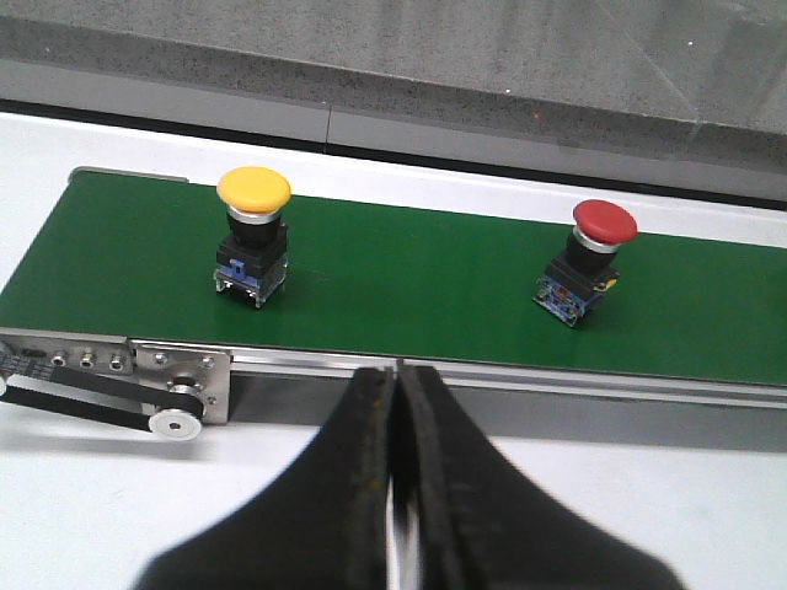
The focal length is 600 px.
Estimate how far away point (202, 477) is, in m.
0.349
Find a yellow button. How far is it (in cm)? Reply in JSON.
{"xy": [255, 189], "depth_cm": 31.3}
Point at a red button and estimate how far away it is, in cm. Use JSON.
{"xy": [605, 221], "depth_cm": 34.9}
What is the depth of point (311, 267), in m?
0.392
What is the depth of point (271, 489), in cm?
7.3
